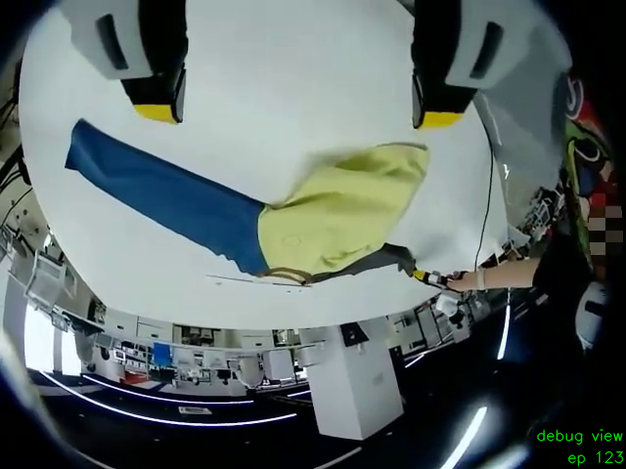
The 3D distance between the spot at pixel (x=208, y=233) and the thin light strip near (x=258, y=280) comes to 22.2 cm.
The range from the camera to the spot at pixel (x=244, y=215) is 29.1 cm.
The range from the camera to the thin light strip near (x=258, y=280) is 48.2 cm.
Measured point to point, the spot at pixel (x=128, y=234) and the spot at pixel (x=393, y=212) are 44.4 cm apart.
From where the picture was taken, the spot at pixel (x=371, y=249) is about 43.4 cm away.
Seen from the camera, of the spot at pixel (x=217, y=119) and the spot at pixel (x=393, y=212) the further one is the spot at pixel (x=393, y=212).
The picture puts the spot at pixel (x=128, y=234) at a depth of 27.2 cm.
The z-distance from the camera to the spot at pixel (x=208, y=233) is 30.6 cm.
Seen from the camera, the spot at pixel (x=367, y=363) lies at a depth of 236.6 cm.
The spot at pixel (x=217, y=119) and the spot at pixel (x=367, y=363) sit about 327.5 cm from each other.
